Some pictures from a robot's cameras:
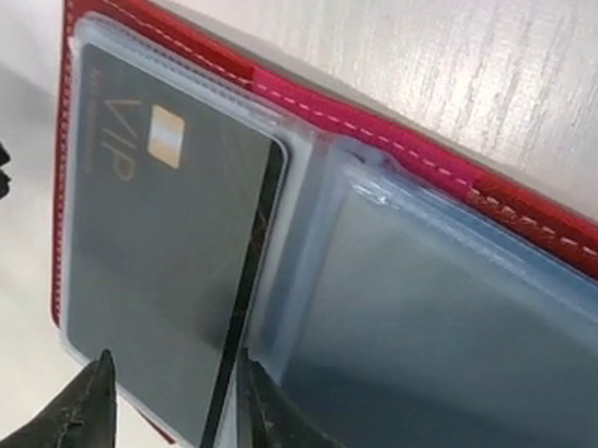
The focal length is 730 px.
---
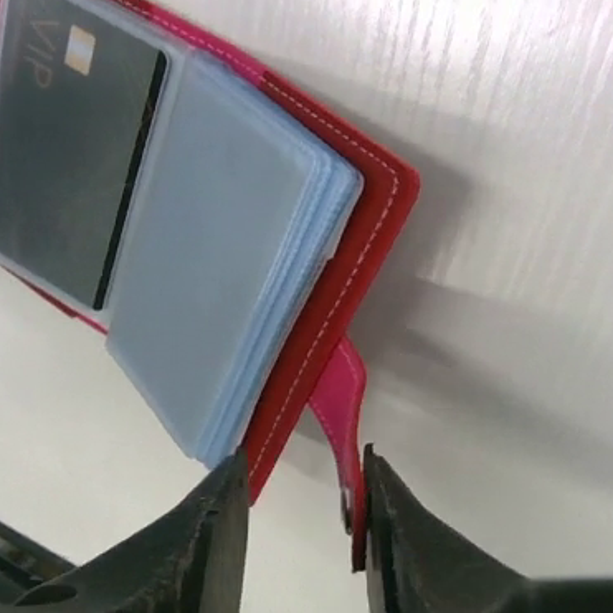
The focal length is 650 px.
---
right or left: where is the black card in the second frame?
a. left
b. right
a

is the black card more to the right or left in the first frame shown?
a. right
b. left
b

